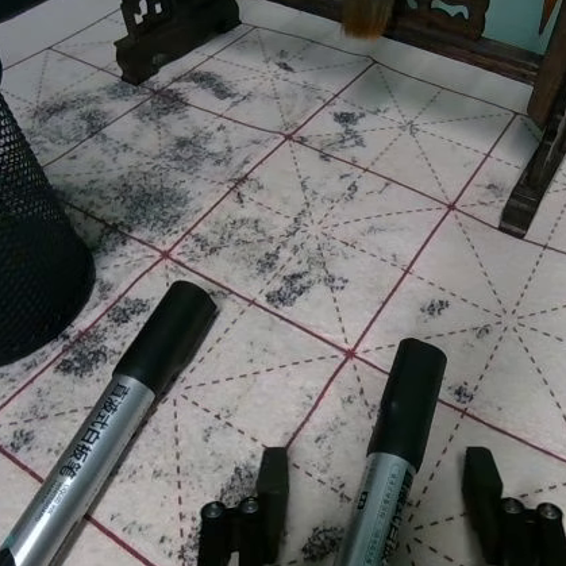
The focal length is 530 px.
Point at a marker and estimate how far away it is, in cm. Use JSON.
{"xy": [180, 322], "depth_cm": 20.6}
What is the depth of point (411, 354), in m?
0.197
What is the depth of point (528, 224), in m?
0.251
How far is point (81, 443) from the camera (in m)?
0.173
